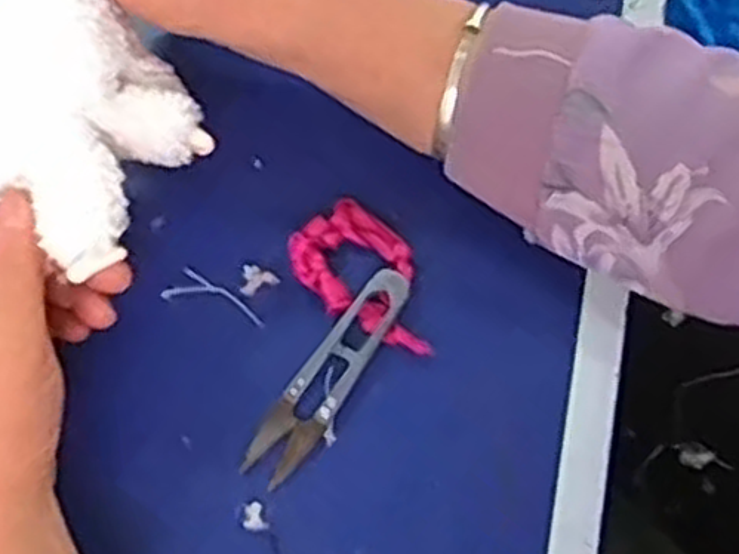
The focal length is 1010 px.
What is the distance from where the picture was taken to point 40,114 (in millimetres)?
386

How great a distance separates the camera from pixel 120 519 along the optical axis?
1.319ft

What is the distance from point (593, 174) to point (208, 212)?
173 millimetres

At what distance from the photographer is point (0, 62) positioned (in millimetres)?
392

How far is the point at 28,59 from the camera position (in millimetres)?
389

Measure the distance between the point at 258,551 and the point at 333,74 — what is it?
196mm

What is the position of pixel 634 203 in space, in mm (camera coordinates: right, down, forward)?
(102, -28, 392)

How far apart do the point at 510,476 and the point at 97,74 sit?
228mm

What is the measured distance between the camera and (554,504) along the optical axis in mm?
411

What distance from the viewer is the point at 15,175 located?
384mm

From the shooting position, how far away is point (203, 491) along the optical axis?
1.358 feet

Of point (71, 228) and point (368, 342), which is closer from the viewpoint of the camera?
point (71, 228)

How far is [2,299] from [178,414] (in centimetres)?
9.2

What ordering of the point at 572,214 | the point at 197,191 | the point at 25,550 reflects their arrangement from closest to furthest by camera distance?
the point at 25,550
the point at 572,214
the point at 197,191

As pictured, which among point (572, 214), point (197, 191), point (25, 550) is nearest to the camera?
point (25, 550)

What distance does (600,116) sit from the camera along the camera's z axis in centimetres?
38.4

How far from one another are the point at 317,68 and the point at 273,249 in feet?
0.28

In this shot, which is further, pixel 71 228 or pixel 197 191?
pixel 197 191

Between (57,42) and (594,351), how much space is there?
0.818ft

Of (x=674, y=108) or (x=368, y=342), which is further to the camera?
(x=368, y=342)

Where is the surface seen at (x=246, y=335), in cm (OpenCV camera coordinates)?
(-5.4, 2.6, 44.1)

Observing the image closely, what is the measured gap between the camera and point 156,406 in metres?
0.43

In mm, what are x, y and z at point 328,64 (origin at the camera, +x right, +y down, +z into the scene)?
(-17, -86, 410)
